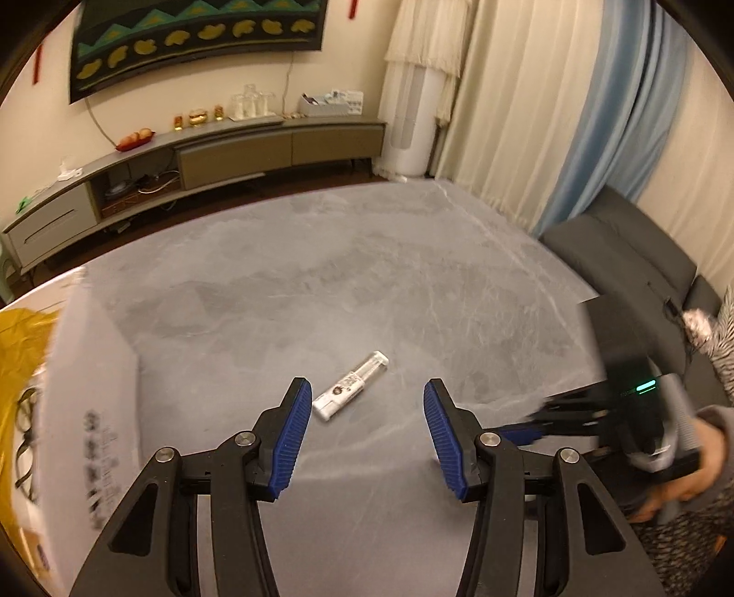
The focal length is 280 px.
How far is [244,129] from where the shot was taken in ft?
3.40

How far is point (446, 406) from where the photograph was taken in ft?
0.32

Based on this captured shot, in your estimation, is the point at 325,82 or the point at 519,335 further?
the point at 325,82

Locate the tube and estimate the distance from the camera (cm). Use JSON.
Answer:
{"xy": [351, 386], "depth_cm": 23.3}

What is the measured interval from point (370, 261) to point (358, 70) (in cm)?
177.8

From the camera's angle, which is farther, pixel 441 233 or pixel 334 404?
pixel 441 233

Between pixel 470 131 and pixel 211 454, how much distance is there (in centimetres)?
194.6

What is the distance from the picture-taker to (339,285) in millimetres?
330

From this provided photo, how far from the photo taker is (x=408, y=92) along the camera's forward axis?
4.196ft

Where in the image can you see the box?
(91,391)

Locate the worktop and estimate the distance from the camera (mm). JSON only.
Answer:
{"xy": [367, 276], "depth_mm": 349}

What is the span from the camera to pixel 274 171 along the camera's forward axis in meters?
1.27

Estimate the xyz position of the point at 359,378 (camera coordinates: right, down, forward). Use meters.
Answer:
(-0.006, 0.058, 0.240)

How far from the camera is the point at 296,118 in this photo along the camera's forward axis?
1281 mm

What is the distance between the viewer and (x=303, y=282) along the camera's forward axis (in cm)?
32.6

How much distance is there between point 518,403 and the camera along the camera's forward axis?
24.9cm

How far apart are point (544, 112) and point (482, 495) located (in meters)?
1.74

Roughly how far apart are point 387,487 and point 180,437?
0.18 metres

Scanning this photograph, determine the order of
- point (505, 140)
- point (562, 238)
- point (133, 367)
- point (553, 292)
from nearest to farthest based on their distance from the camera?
point (133, 367) < point (553, 292) < point (562, 238) < point (505, 140)

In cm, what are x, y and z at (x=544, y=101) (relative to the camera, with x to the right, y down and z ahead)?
(96.0, -113.4, 97.1)
